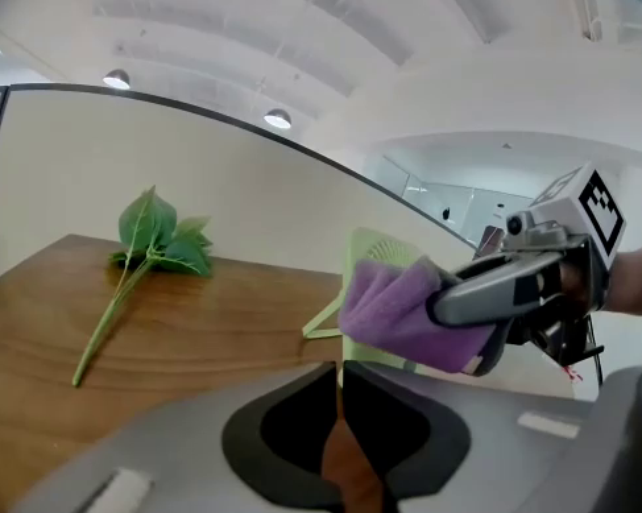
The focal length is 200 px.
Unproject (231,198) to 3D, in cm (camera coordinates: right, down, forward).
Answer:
(-17.3, -11.2, 36.6)

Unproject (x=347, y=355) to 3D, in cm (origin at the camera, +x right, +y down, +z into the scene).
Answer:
(2.1, 8.3, 15.3)

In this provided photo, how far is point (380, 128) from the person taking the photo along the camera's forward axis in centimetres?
268.4

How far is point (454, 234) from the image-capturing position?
790 mm

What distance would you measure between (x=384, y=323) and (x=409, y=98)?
331.4 centimetres

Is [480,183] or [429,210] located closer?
[480,183]

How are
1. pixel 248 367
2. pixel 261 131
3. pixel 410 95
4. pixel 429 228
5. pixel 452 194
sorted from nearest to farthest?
1. pixel 248 367
2. pixel 261 131
3. pixel 429 228
4. pixel 410 95
5. pixel 452 194

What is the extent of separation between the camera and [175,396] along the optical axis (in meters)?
0.111

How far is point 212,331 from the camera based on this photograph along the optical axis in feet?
0.631

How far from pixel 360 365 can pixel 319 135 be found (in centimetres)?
505.7

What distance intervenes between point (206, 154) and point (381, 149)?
130.62 inches

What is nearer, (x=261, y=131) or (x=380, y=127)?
(x=261, y=131)

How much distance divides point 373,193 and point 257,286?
0.381m

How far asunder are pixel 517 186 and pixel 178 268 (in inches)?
158.93

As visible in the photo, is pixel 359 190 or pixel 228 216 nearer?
pixel 228 216

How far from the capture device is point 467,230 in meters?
2.995

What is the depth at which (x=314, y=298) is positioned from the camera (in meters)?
0.348

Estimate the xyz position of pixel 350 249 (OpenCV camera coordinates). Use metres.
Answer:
(0.025, -0.006, 0.171)

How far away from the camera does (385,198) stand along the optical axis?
0.538 meters

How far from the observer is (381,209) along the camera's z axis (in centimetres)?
54.2

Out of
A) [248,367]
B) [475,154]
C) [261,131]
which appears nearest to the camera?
[248,367]

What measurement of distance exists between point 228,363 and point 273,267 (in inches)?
11.29

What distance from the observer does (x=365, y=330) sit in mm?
131
